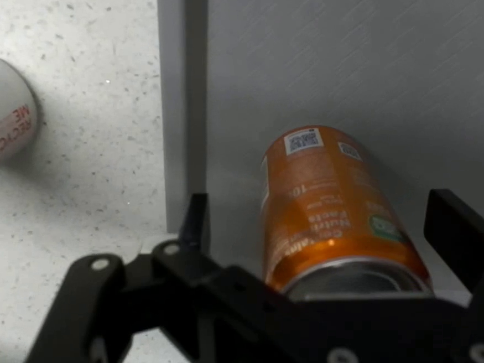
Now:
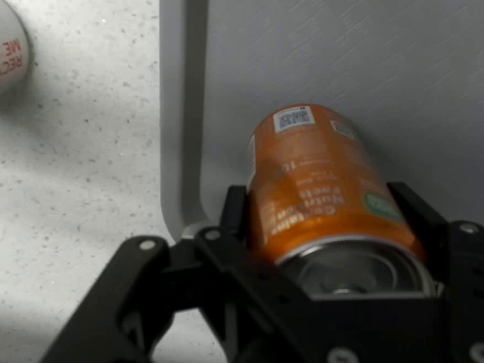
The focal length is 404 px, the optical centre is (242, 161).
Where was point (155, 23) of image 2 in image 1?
[156, 80]
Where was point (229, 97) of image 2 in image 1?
[231, 146]
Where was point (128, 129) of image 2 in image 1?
[134, 179]
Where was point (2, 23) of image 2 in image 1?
[11, 91]
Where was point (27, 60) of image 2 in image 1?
[36, 121]
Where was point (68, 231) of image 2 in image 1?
hidden
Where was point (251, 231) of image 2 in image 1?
hidden
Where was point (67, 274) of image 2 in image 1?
hidden
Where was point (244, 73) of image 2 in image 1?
[244, 124]
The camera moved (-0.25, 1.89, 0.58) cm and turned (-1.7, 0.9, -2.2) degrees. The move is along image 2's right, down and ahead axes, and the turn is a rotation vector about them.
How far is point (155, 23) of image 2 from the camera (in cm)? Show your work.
Same point in image 1: (156, 80)
Lens distortion: small
Without the rotation = (156, 80) rotated by (1.7, -0.9, 2.2) degrees = (152, 64)
Parallax in y = 64 - 23 = 41 px
Pixels from centre = 64 - 161 = -97 px
Depth = (focal length * move down - pixels from centre * move ahead) / parallax = (404 * 1.89 - (-97) * 0.58) / 41 = (763.56 - (-56.26)) / 41 = 819.82 / 41 = 20.0 cm
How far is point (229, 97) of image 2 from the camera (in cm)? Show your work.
Same point in image 1: (231, 146)
Lens distortion: small
Without the rotation = (231, 146) rotated by (1.7, -0.9, 2.2) degrees = (225, 133)
Parallax in y = 133 - 97 = 36 px
Pixels from centre = 133 - 161 = -28 px
Depth = (focal length * move down - pixels from centre * move ahead) / parallax = (404 * 1.89 - (-28) * 0.58) / 36 = (763.56 - (-16.24)) / 36 = 779.8 / 36 = 21.7 cm
